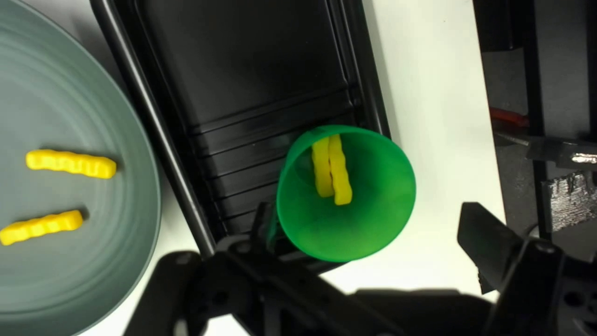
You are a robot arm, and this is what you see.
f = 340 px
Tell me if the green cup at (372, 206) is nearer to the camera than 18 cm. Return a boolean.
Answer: false
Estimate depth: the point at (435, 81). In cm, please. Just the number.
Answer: 25.9
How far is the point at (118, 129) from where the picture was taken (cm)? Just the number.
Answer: 23.9
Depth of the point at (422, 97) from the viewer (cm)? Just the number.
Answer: 26.2
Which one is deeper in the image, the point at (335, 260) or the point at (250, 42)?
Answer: point at (250, 42)
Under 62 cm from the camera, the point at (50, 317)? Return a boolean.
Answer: true
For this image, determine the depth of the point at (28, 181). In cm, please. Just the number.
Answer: 24.6
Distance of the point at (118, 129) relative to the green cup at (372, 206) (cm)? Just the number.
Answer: 18.3
